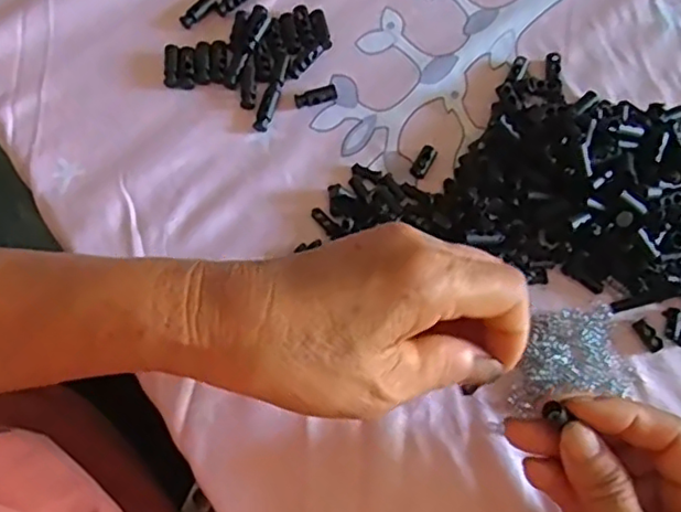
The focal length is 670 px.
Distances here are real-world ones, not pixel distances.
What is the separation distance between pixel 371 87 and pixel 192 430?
217 mm

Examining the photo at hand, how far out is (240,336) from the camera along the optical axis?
0.766 ft

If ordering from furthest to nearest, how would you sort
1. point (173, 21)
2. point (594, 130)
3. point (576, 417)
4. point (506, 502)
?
point (173, 21) > point (594, 130) > point (506, 502) > point (576, 417)

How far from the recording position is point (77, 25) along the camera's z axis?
0.398 m

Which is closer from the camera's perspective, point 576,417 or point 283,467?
point 576,417

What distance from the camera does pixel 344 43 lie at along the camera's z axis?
0.402m

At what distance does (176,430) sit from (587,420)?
0.192m

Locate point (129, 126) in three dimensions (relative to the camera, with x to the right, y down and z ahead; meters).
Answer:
(-0.121, -0.074, 0.381)

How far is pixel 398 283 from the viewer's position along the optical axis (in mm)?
239

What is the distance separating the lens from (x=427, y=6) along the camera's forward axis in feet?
1.353

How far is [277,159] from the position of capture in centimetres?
37.9

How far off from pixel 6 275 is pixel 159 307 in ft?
0.211

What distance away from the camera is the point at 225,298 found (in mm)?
240

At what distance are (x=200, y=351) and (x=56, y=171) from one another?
190 mm

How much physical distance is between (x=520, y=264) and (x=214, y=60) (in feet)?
0.685

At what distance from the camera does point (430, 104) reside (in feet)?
1.286

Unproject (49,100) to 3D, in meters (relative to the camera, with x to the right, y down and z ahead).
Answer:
(-0.168, -0.089, 0.384)

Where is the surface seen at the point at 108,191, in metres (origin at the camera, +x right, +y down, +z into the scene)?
(-0.128, -0.036, 0.367)

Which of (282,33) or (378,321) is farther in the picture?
(282,33)

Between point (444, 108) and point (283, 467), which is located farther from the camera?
point (444, 108)

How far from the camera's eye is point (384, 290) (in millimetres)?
238

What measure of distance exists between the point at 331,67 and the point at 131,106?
11.8 centimetres

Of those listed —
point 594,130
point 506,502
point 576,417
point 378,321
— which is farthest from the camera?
point 594,130
